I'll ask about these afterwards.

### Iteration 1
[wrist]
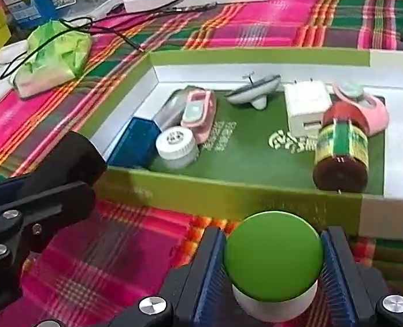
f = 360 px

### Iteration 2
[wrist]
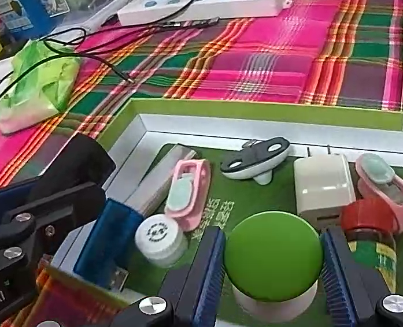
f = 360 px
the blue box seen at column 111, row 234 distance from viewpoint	8 in
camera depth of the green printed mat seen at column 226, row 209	9 in
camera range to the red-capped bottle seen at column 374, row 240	6 in
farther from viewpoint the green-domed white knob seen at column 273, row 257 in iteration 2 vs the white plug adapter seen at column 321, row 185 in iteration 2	the white plug adapter
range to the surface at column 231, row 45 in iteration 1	15 in
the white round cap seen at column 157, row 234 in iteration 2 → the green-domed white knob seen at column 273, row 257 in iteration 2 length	4 in
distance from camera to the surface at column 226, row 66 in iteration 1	12 in
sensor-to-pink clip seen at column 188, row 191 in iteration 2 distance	8 in
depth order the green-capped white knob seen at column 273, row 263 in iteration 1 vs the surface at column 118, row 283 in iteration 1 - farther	the surface at column 118, row 283 in iteration 1
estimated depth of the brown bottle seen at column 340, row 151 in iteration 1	7 in
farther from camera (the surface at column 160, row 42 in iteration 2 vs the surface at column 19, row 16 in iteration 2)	the surface at column 19, row 16 in iteration 2
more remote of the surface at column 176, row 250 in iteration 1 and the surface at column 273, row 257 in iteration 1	the surface at column 176, row 250 in iteration 1
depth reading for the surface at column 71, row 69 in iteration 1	16 in
